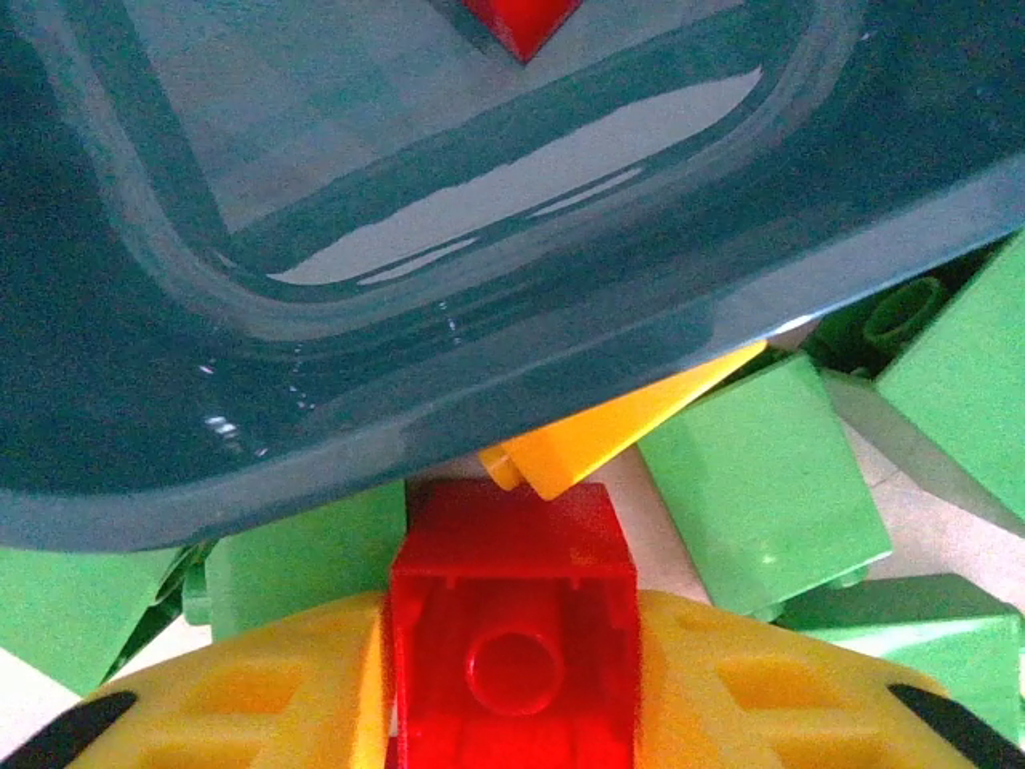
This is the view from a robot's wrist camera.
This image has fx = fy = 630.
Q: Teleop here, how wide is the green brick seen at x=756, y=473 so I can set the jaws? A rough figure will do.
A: 3cm
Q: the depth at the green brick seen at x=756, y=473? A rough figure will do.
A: 10cm
